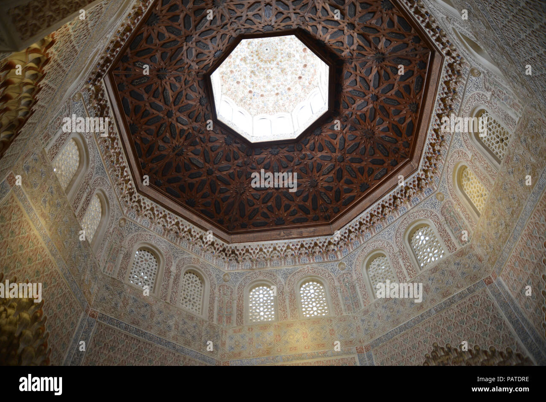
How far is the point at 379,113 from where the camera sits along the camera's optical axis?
9497mm

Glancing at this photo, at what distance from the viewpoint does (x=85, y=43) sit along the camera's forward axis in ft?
17.4

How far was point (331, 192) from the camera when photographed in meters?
10.7

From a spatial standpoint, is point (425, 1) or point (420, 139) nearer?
point (425, 1)

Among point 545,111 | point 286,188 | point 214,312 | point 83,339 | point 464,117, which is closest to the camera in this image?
point 545,111

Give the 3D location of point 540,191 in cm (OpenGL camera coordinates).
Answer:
(390, 13, -570)

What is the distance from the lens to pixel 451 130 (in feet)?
26.5

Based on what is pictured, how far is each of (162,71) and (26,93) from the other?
14.3ft

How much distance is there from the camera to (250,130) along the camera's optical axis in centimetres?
1116

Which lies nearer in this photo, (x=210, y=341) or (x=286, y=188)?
(x=210, y=341)

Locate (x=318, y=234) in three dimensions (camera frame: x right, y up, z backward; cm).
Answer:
(123, -91, -1051)

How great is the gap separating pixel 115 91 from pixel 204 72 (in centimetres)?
204

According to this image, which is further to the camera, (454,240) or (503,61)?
(454,240)

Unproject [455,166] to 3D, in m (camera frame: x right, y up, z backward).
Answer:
(3.80, 0.72, -8.12)

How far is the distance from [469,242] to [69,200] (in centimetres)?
740

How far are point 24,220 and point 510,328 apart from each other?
750 cm

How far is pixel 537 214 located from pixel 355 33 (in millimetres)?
5099

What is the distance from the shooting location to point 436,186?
28.6 ft

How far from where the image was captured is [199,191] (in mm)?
10427

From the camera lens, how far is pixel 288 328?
875 centimetres

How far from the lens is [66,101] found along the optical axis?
6425 mm

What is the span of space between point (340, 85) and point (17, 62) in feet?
22.6

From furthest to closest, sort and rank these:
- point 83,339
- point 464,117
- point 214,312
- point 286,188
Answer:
point 286,188 > point 214,312 > point 464,117 > point 83,339
